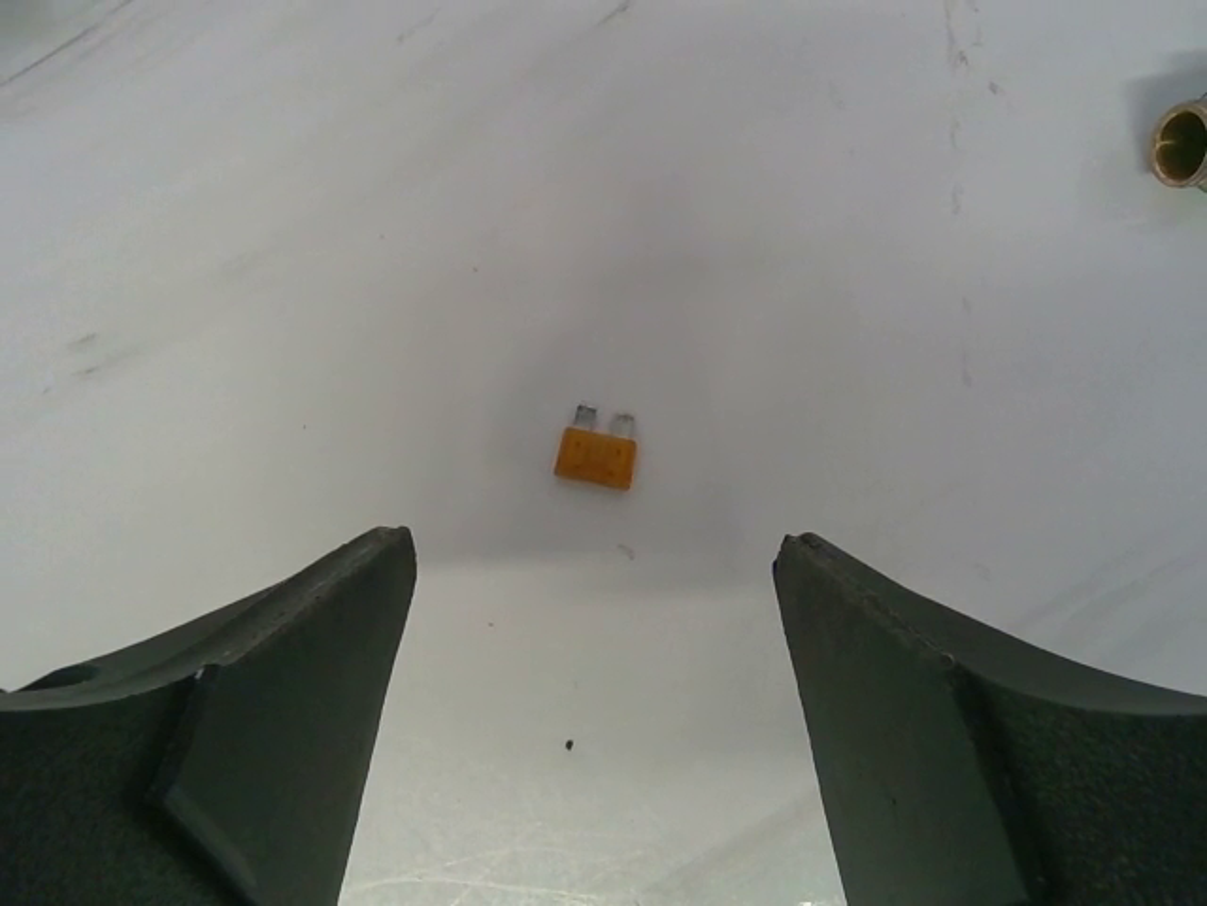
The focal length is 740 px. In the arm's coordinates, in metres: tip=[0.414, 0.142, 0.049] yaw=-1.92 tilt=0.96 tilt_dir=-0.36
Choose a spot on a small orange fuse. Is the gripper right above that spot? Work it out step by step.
Small orange fuse: at (593, 457)
Spot straight below the gripper: (584, 542)
Gap right in the picture ≈ 0.002 m
Gap up in the picture ≈ 0.021 m
Picture right, in the arm's axes = (cos(yaw), sin(yaw)) = (cos(-1.92), sin(-1.92)) = (-0.342, -0.940)
Picture up, in the arm's axes = (-sin(yaw), cos(yaw)) = (0.940, -0.342)
Move = gap right × picture right + gap up × picture up = 0.002 × (-0.342, -0.940) + 0.021 × (0.940, -0.342) = (0.019, -0.009) m
New position = tip + move = (0.414, 0.142) + (0.019, -0.009) = (0.433, 0.133) m
Distance to move = √(0.019² + (-0.009)²) = 0.021 m
Lined up (within 0.02 m)? 0.021 ≥ 0.02, so no
